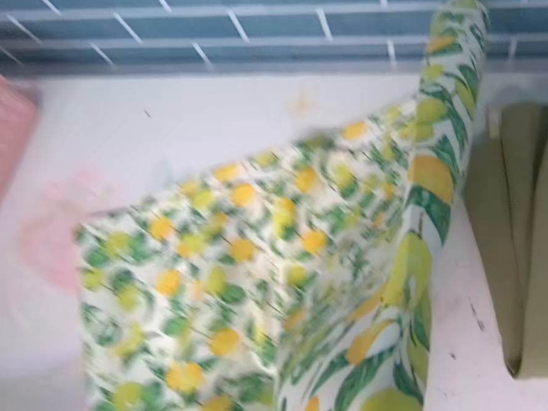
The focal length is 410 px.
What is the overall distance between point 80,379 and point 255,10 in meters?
0.355

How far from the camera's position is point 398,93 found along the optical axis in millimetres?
402

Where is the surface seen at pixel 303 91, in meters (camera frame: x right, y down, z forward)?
(0.035, -0.109, 0.442)

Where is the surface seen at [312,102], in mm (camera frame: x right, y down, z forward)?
(44, -97, 434)

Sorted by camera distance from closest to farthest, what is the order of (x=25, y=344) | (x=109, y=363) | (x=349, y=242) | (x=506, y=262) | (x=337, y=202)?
1. (x=506, y=262)
2. (x=349, y=242)
3. (x=337, y=202)
4. (x=109, y=363)
5. (x=25, y=344)

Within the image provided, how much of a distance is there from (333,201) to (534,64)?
0.797 feet

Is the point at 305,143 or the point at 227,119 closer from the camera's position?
the point at 305,143

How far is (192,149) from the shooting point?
1.521 feet

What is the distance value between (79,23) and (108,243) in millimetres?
230

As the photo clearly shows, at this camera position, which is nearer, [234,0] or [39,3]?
[234,0]

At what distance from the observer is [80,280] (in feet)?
1.474

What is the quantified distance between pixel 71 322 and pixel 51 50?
0.311 meters

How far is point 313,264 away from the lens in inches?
14.30

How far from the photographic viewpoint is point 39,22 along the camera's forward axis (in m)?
0.540

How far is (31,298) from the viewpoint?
0.467 metres

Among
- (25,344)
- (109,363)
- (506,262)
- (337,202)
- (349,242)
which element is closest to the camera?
(506,262)

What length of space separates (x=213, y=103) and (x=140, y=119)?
0.081 m

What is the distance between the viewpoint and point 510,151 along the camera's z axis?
308 millimetres

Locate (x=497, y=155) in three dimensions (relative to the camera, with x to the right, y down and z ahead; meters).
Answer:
(0.191, -0.040, 0.322)

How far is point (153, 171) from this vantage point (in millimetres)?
471

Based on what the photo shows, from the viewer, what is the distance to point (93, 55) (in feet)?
1.884
